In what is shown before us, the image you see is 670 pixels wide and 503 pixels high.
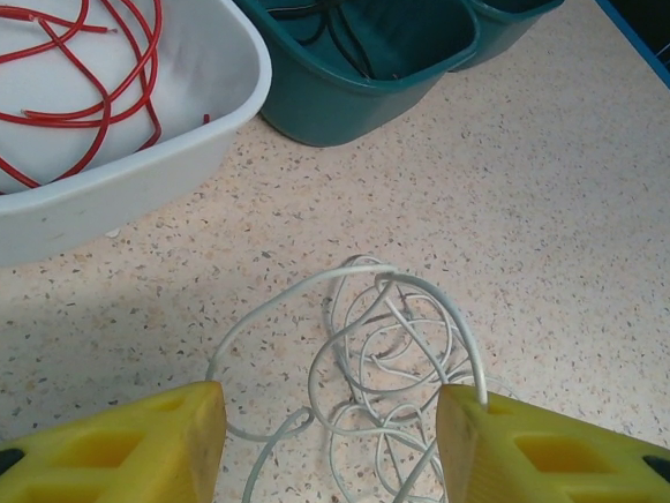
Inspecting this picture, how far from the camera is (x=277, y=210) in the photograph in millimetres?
242

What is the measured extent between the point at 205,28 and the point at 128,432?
204mm

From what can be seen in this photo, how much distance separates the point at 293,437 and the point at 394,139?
0.203m

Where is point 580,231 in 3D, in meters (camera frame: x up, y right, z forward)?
(0.015, 0.185, 0.341)

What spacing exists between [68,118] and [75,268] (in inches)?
3.06

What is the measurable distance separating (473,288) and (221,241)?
150 millimetres

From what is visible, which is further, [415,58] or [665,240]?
[665,240]

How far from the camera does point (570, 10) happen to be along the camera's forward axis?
1.805 ft

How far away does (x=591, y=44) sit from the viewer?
1.720 feet

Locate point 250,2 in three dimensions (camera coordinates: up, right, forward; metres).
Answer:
(0.117, -0.040, 0.207)

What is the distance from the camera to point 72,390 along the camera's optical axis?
0.166m

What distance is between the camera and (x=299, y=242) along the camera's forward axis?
9.33 inches

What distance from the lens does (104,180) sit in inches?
5.55

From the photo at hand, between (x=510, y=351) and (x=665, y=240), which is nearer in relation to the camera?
(x=510, y=351)

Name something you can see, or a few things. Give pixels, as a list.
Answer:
- white cable (389,358)

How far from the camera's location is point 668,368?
30.5 centimetres

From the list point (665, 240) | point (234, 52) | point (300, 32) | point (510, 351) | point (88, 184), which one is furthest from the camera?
point (665, 240)

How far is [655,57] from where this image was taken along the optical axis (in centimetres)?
61.1
